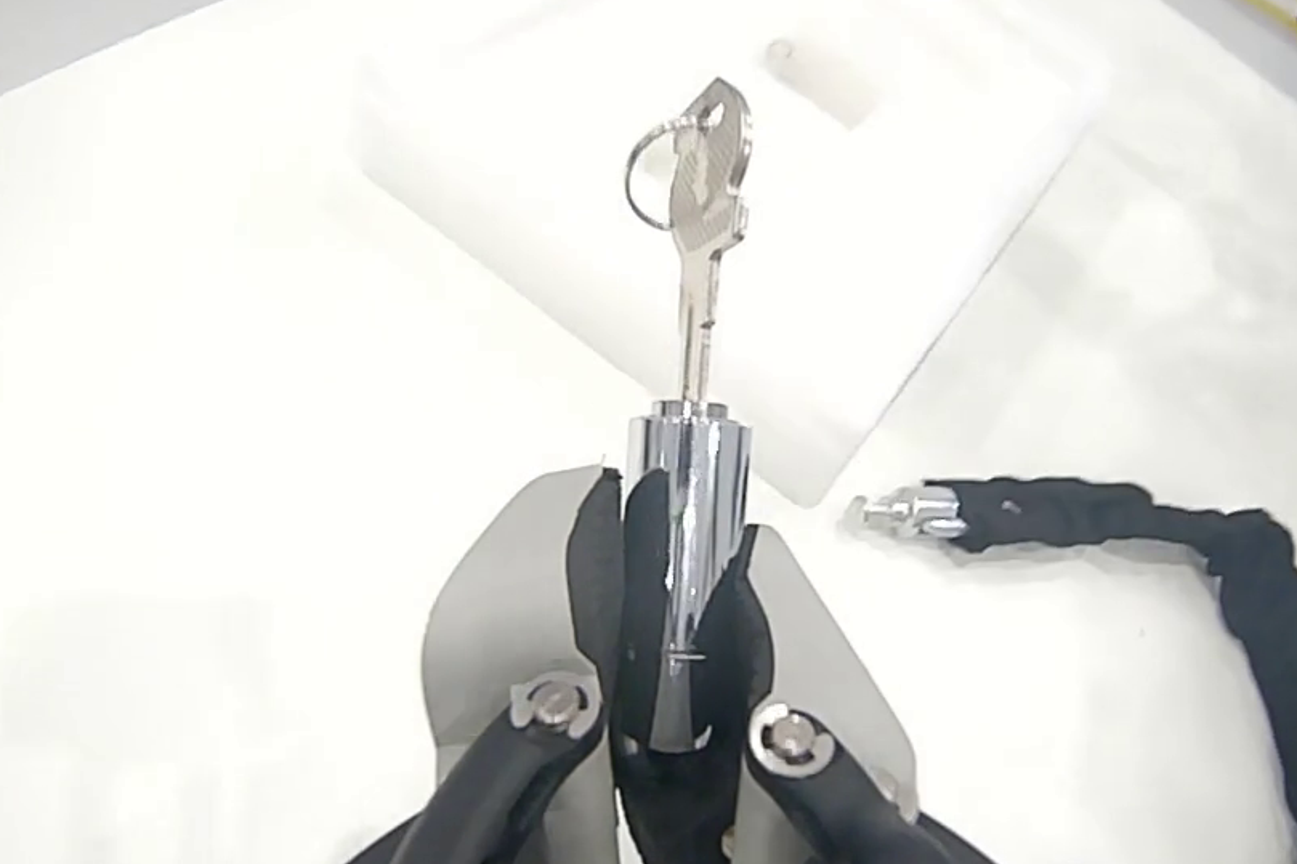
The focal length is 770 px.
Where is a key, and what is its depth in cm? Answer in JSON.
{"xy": [711, 140], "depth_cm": 10.8}
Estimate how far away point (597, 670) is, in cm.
8.7
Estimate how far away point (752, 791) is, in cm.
8.1
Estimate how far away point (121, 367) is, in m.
0.212
